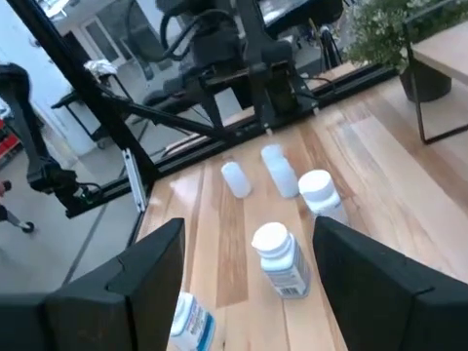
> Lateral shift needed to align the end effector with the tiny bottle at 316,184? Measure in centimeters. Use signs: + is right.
+10.3
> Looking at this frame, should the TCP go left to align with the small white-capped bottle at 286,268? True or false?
false
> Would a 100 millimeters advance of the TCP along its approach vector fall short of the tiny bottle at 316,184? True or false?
true
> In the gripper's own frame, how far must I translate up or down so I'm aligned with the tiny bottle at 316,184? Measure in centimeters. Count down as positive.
+8.3
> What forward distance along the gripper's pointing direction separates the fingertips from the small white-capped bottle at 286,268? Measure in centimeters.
18.7
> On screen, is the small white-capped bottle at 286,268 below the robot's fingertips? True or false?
true
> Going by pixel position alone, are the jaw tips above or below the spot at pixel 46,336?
above
